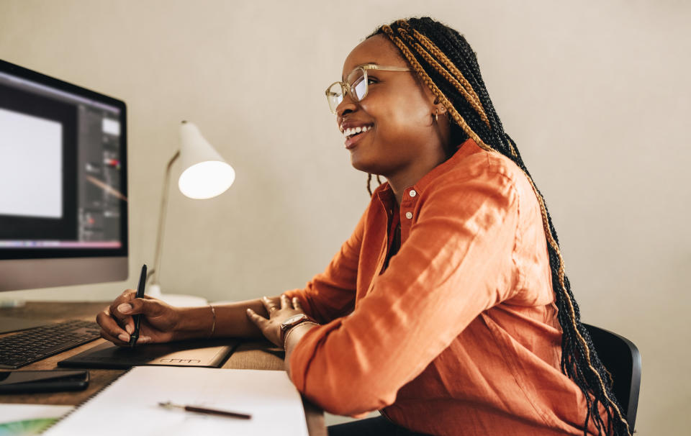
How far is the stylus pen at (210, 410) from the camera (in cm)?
48.3
